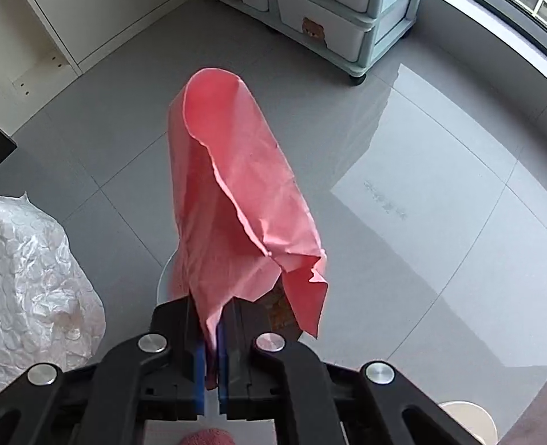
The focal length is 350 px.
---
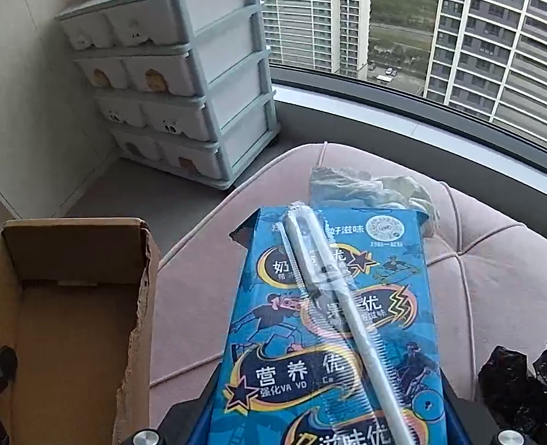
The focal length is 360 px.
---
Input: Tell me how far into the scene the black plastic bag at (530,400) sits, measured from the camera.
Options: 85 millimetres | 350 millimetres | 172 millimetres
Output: 172 millimetres
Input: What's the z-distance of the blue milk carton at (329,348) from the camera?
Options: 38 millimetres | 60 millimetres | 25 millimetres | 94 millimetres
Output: 94 millimetres
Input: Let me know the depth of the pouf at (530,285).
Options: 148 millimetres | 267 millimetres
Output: 267 millimetres
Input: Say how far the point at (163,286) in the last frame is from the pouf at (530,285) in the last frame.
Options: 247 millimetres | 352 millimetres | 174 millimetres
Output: 352 millimetres
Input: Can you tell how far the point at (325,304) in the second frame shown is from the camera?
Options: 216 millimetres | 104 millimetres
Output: 104 millimetres
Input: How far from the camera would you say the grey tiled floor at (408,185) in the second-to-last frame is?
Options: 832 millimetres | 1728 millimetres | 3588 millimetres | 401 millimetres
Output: 832 millimetres
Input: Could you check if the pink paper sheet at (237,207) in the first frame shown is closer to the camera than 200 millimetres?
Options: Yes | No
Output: Yes
